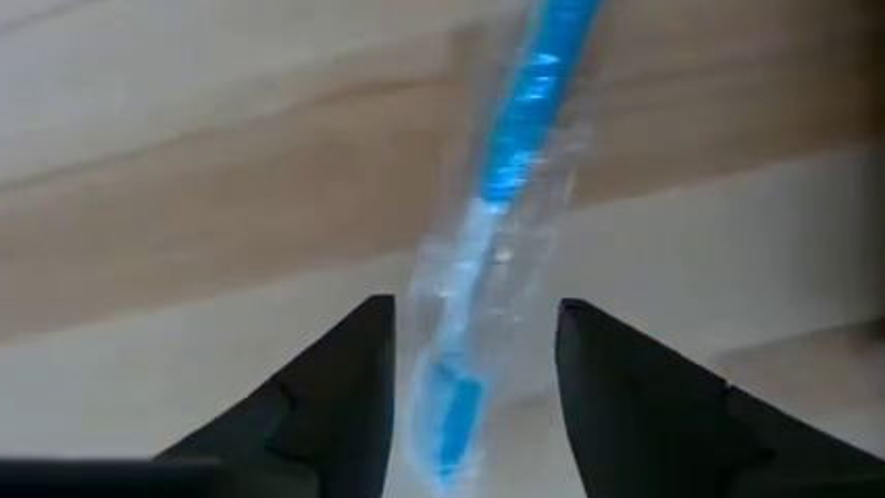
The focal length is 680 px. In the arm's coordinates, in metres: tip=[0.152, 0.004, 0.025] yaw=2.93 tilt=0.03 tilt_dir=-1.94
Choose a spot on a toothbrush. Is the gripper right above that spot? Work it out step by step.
Toothbrush: at (509, 157)
Going straight down, the gripper lands at: (462, 238)
Gap right in the image ≈ 0.009 m
Gap up in the image ≈ 0.018 m
Image right, in the arm's axes = (cos(yaw), sin(yaw)) = (cos(2.93), sin(2.93)) = (-0.978, 0.210)
Image up, in the arm's axes = (-sin(yaw), cos(yaw)) = (-0.210, -0.978)
Move = gap right × image right + gap up × image up = 0.009 × (-0.978, 0.210) + 0.018 × (-0.210, -0.978) = (-0.013, -0.016) m
Goal = tip + move = (0.152, 0.004) + (-0.013, -0.016) = (0.139, -0.012) m
Distance to move = √((-0.013)² + (-0.016)²) = 0.021 m
Lined up (within 0.02 m)? 0.021 ≥ 0.02, so no
